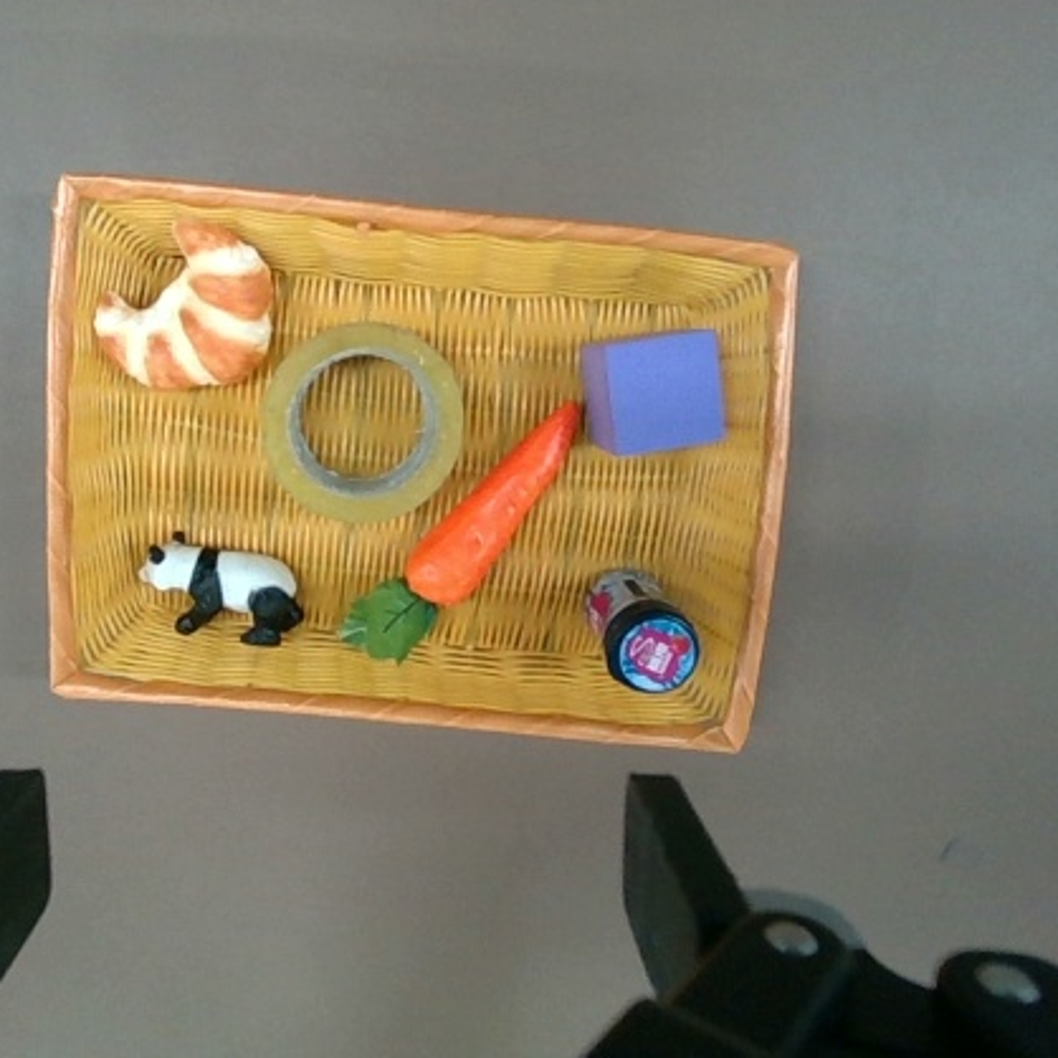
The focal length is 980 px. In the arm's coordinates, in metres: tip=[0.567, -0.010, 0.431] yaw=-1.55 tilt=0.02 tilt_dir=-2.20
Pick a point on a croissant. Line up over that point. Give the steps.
Croissant: at (201, 335)
Where the gripper would land: (368, 503)
Offset right in the image: about -0.088 m
Offset up in the image: about 0.095 m
Image right, in the arm's axes = (cos(yaw), sin(yaw)) = (cos(-1.55), sin(-1.55)) = (0.021, -1.000)
Image up, in the arm's axes = (-sin(yaw), cos(yaw)) = (1.000, 0.021)
Move = offset right * image right + offset up * image up = -0.088 * (0.021, -1.000) + 0.095 * (1.000, 0.021) = (0.093, 0.090) m
New position = tip + move = (0.567, -0.010) + (0.093, 0.090) = (0.660, 0.080) m
Distance to move = sqrt(0.093^2 + 0.090^2) = 0.129 m
Lined up before the move (within 0.02 m)? 0.129 >= 0.02, so no
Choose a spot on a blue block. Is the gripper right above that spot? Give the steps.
Blue block: at (651, 385)
Where the gripper would land: (368, 503)
Offset right in the image: about 0.152 m
Offset up in the image: about 0.064 m
Image right, in the arm's axes = (cos(yaw), sin(yaw)) = (cos(-1.55), sin(-1.55)) = (0.021, -1.000)
Image up, in the arm's axes = (-sin(yaw), cos(yaw)) = (1.000, 0.021)
Move = offset right * image right + offset up * image up = 0.152 * (0.021, -1.000) + 0.064 * (1.000, 0.021) = (0.067, -0.151) m
New position = tip + move = (0.567, -0.010) + (0.067, -0.151) = (0.634, -0.161) m
Distance to move = sqrt(0.067^2 + (-0.151)^2) = 0.165 m
Lined up (within 0.02 m)? 0.165 >= 0.02, so no
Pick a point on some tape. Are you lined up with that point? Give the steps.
Tape: at (353, 499)
Where the gripper would land: (368, 503)
Offset right in the image: about -0.008 m
Offset up in the image: about 0.002 m
Image right, in the arm's axes = (cos(yaw), sin(yaw)) = (cos(-1.55), sin(-1.55)) = (0.021, -1.000)
Image up, in the arm's axes = (-sin(yaw), cos(yaw)) = (1.000, 0.021)
Move = offset right * image right + offset up * image up = -0.008 * (0.021, -1.000) + 0.002 * (1.000, 0.021) = (0.002, 0.008) m
New position = tip + move = (0.567, -0.010) + (0.002, 0.008) = (0.569, -0.002) m
Distance to move = sqrt(0.002^2 + 0.008^2) = 0.008 m
Lined up (within 0.02 m)? 0.008 < 0.02, so yes
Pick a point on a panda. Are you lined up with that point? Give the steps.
Panda: at (246, 583)
Where the gripper would land: (368, 503)
Offset right in the image: about -0.071 m
Offset up in the image: about -0.047 m
Image right, in the arm's axes = (cos(yaw), sin(yaw)) = (cos(-1.55), sin(-1.55)) = (0.021, -1.000)
Image up, in the arm's axes = (-sin(yaw), cos(yaw)) = (1.000, 0.021)
Move = offset right * image right + offset up * image up = -0.071 * (0.021, -1.000) + (-0.047) * (1.000, 0.021) = (-0.048, 0.070) m
New position = tip + move = (0.567, -0.010) + (-0.048, 0.070) = (0.519, 0.060) m
Distance to move = sqrt((-0.048)^2 + 0.070^2) = 0.085 m
Lined up (within 0.02 m)? 0.085 >= 0.02, so no
